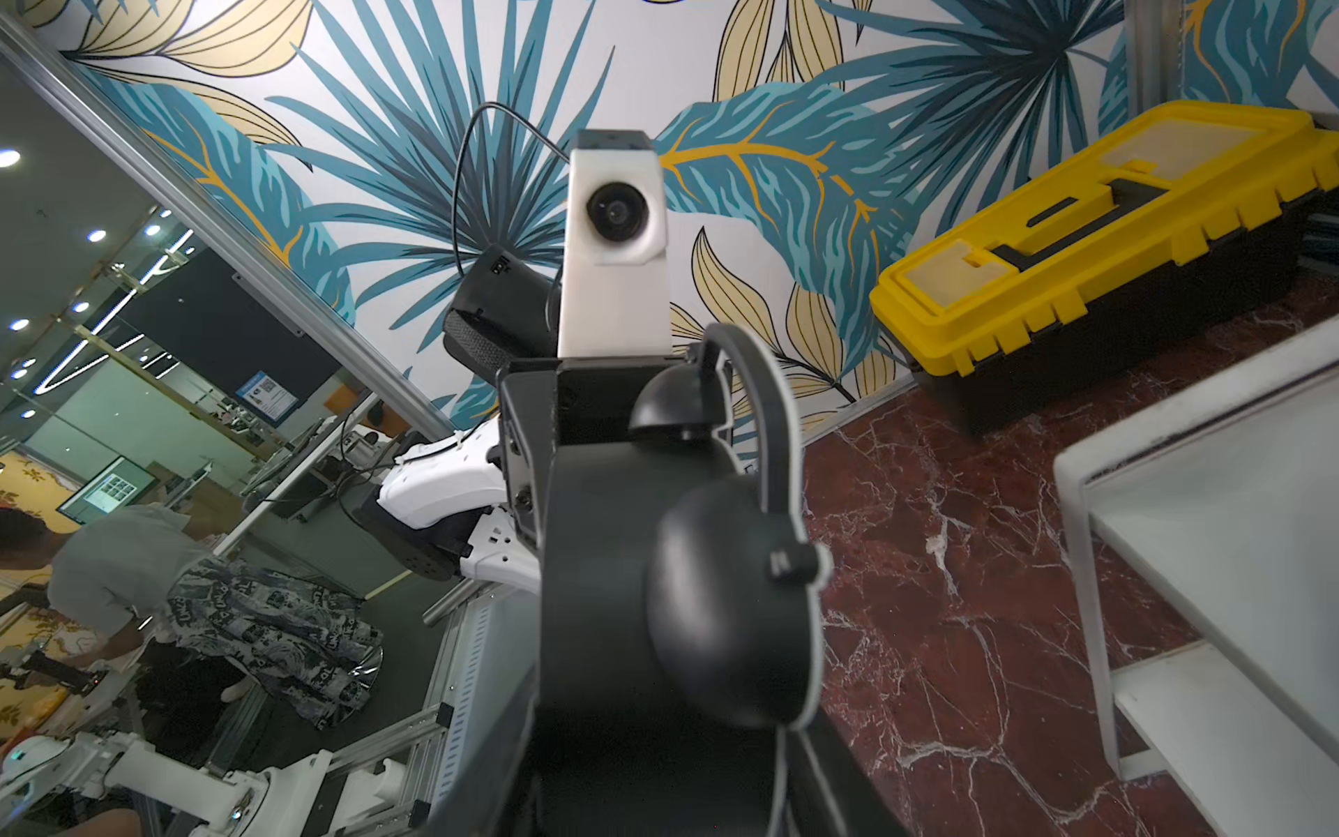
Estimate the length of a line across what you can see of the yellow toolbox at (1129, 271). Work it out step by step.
Physical size ≈ 21.4 cm
Edges: (1075, 155), (1163, 345)
Size in the image = √((1163 − 1075)² + (345 − 155)²) = 209 px
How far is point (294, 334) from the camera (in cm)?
75.0
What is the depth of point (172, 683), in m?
2.117
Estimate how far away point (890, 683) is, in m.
0.466
